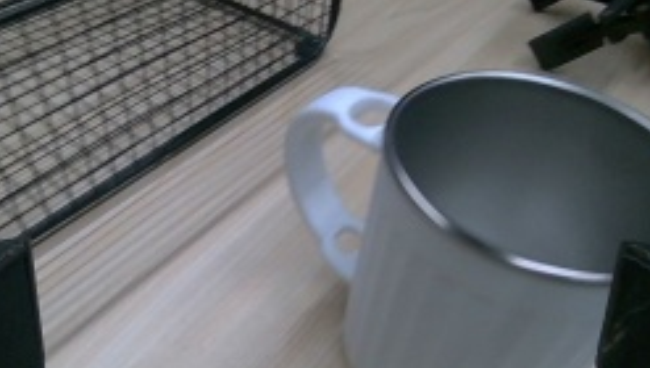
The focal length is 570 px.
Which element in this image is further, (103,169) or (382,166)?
(103,169)

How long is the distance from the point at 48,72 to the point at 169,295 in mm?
194

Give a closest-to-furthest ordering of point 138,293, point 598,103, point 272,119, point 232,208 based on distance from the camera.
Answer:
1. point 598,103
2. point 138,293
3. point 232,208
4. point 272,119

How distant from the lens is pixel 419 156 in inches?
7.74

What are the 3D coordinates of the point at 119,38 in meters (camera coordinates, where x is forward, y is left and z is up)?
(0.384, 0.140, 0.099)

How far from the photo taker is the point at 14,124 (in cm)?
30.4

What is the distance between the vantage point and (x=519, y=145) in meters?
0.20

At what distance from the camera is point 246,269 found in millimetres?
248

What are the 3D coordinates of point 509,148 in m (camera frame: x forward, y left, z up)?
(0.205, -0.063, 0.012)

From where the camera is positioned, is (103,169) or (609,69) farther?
(609,69)

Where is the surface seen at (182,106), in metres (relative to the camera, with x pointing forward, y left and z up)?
(0.335, 0.084, 0.046)

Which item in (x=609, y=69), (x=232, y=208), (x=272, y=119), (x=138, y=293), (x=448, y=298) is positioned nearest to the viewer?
(x=448, y=298)

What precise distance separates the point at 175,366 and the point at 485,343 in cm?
11.7

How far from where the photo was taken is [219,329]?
223mm

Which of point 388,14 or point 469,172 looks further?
point 388,14

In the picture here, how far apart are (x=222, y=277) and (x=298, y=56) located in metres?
0.19

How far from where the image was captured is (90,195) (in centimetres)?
26.4

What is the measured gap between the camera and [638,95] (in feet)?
1.31

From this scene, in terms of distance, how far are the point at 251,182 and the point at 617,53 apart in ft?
0.99

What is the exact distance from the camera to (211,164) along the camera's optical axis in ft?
0.98

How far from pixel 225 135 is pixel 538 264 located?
0.22m

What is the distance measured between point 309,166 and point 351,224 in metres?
0.03

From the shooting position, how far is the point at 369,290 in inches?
7.03
